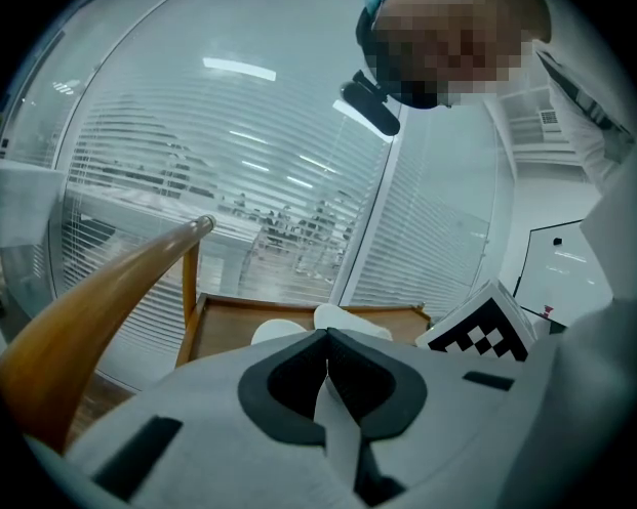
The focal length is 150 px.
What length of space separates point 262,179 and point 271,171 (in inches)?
1.17

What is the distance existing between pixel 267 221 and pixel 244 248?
3.34 inches

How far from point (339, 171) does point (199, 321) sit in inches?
17.22

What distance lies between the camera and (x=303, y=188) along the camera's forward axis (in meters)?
0.368

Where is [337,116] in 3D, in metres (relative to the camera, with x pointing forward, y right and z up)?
(0.342, 0.053, 0.385)

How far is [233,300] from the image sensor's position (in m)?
0.235

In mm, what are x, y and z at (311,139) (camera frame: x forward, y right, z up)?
(341, -19, 293)

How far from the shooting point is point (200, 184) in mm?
286

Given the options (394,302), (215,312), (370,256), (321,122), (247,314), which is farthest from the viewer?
(394,302)

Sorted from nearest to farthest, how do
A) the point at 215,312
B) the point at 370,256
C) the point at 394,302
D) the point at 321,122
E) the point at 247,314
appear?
the point at 215,312
the point at 247,314
the point at 321,122
the point at 370,256
the point at 394,302

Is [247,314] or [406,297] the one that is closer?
[247,314]

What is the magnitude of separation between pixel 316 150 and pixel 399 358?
0.434 m

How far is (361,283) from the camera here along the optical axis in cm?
48.4

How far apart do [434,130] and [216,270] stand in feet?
3.037

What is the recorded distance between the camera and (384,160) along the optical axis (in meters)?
0.405

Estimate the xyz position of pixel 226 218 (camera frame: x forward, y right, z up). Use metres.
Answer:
(0.325, -0.214, 0.083)

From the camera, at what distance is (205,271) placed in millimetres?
335

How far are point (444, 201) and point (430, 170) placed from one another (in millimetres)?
160

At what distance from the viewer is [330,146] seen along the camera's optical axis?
0.361 metres

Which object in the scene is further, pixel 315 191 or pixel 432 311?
pixel 432 311

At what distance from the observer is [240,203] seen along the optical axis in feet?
1.077

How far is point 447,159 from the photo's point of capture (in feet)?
1.633

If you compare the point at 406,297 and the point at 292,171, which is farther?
the point at 406,297
